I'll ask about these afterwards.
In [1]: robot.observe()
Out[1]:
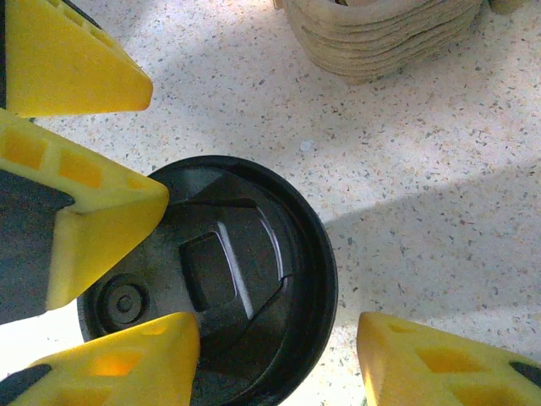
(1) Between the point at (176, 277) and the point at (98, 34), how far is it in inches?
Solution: The vector from the point at (98, 34) to the point at (176, 277) has a length of 4.7 inches.
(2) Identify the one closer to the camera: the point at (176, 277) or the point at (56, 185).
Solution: Depth-wise, of the point at (176, 277) and the point at (56, 185), the nearer is the point at (56, 185).
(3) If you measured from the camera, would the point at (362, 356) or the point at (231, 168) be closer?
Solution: From the camera's viewpoint, the closer of the point at (362, 356) and the point at (231, 168) is the point at (362, 356).
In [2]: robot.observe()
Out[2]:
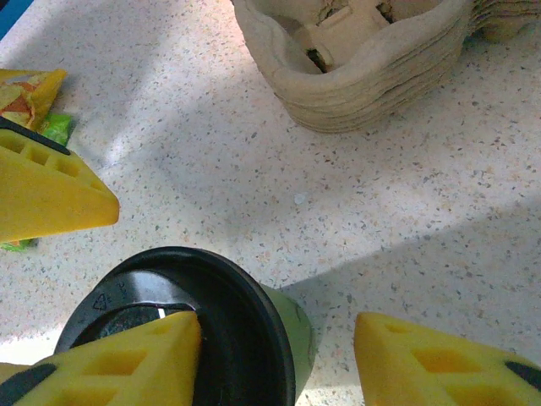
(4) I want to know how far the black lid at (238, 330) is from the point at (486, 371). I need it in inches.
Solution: From the black lid at (238, 330) to the point at (486, 371) it is 2.5 inches.
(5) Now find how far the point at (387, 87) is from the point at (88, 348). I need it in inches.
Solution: Taking depth into account, the point at (88, 348) and the point at (387, 87) are 6.1 inches apart.
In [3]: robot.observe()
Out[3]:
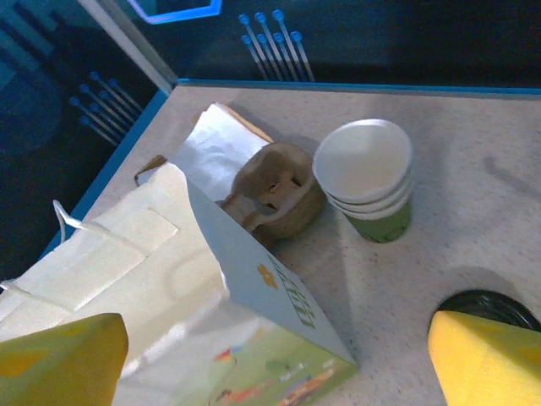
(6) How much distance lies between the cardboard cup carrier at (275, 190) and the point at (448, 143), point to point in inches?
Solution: The real-world distance between the cardboard cup carrier at (275, 190) and the point at (448, 143) is approximately 9.3 inches.
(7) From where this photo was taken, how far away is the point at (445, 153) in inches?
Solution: From the lens, the point at (445, 153) is about 16.7 inches away.
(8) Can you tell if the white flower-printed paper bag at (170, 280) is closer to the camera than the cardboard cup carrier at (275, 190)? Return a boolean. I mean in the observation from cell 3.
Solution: True
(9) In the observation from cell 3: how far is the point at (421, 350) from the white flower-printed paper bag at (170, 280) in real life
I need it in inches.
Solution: distance from the white flower-printed paper bag at (170, 280) to the point at (421, 350) is roughly 10.1 inches
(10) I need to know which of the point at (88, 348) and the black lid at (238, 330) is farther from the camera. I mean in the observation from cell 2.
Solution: Comparing the point at (88, 348) with the black lid at (238, 330), the object at greater depth is the black lid at (238, 330).
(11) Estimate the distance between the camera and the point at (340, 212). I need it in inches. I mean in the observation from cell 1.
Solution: The point at (340, 212) sits 8.4 inches from the camera.
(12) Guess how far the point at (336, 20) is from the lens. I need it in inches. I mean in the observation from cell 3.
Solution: The point at (336, 20) appears at a camera distance of 19.1 inches.
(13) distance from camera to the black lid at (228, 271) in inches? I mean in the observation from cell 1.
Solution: Seen from the camera, the black lid at (228, 271) lies at a depth of 3.8 inches.
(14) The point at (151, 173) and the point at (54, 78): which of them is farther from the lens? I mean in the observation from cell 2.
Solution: Measured from the camera, the farther of the point at (151, 173) and the point at (54, 78) is the point at (54, 78).
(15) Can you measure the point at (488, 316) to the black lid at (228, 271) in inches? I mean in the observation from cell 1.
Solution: The black lid at (228, 271) lies at a distance from the point at (488, 316) of about 6.5 inches.
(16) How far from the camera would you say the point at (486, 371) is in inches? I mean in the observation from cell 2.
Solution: From where the picture was taken, the point at (486, 371) is about 2.4 inches away.
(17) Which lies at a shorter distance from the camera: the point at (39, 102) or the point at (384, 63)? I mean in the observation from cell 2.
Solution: Measured from the camera, the closer of the point at (39, 102) and the point at (384, 63) is the point at (384, 63).
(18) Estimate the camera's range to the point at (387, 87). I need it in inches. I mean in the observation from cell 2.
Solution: The distance between the lens and the point at (387, 87) is 6.2 inches.
